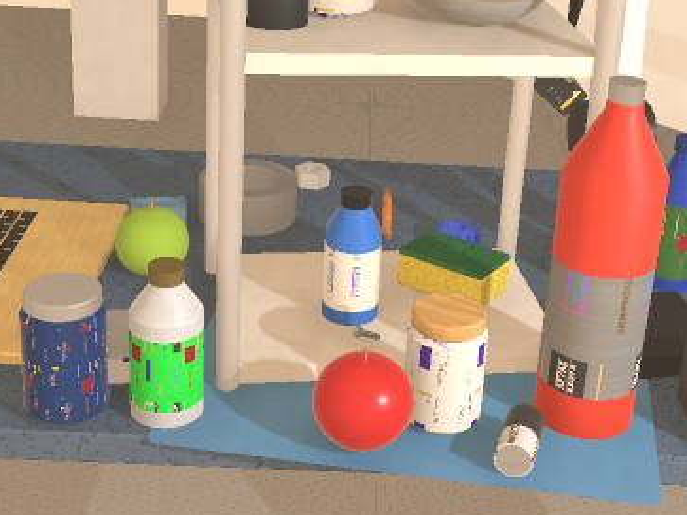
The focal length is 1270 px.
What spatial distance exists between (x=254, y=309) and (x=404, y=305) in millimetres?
147

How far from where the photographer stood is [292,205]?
145.6cm

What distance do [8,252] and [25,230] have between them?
5.6 centimetres

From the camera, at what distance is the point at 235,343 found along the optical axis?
1.126 meters

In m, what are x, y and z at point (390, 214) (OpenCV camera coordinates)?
(0.056, -0.050, 1.487)

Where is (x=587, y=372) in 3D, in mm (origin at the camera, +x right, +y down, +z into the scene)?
(206, 97, 1069)

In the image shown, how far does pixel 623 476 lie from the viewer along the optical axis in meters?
1.051

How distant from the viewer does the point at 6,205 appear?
1.449m

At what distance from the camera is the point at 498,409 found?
113.4 cm

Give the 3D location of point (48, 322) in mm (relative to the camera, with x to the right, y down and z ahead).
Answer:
(-237, 52, 1042)

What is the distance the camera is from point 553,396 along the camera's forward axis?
1097 mm

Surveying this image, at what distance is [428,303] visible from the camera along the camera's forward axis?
3.547 feet

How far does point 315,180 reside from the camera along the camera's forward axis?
5.101 ft

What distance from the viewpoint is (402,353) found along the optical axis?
1180 mm
